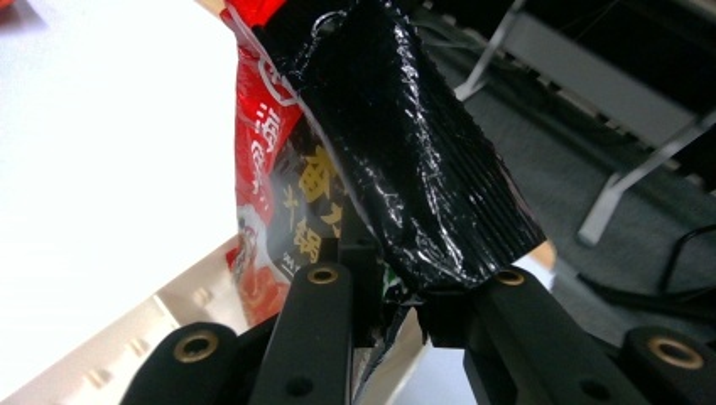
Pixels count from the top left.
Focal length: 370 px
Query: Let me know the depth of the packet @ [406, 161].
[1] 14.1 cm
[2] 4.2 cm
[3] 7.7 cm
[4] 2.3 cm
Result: [3]
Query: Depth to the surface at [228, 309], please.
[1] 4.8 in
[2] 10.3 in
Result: [2]
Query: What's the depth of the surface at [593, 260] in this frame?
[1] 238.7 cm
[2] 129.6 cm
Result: [2]
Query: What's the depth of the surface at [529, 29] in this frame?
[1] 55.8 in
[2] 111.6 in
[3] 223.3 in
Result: [1]
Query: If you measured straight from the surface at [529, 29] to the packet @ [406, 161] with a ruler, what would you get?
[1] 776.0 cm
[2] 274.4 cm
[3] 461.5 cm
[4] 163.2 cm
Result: [4]
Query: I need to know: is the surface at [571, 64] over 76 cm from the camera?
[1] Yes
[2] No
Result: [1]
